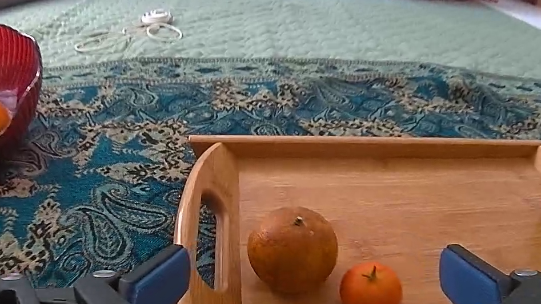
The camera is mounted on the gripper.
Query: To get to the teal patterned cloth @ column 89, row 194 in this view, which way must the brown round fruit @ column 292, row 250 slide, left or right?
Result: left
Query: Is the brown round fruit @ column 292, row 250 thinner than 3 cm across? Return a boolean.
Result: false
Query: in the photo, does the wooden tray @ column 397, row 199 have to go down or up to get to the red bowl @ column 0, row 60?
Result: up
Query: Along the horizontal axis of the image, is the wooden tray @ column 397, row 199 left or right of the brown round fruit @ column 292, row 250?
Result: right
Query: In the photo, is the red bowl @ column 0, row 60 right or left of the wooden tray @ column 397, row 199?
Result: left
